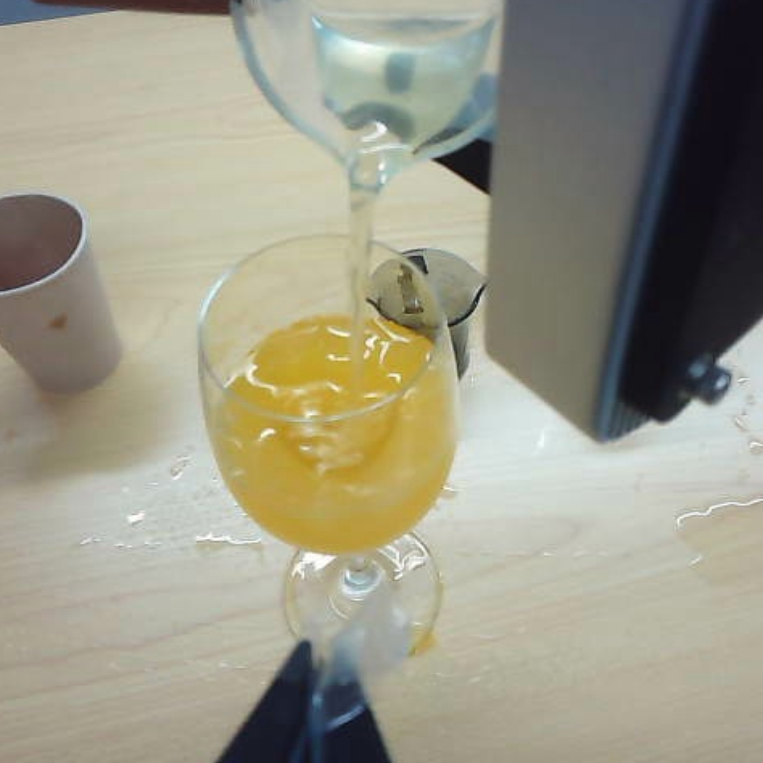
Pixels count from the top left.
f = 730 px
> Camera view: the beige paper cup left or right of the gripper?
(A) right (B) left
B
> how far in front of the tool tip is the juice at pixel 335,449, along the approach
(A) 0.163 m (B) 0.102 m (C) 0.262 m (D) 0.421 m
B
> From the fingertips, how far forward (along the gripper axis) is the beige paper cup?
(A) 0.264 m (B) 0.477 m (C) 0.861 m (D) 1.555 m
A
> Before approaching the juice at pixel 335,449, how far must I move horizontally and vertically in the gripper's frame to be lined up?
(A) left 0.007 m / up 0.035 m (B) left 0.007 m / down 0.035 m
B
